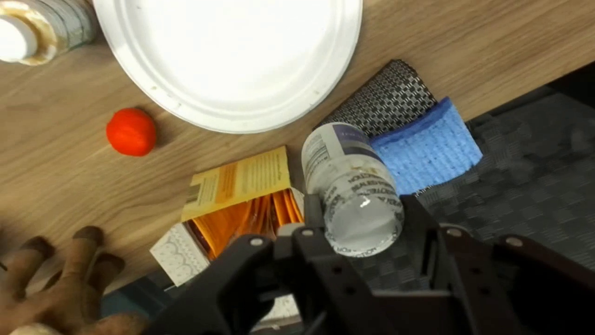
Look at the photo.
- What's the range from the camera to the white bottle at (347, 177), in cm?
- 16.0 cm.
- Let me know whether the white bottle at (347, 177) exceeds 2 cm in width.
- yes
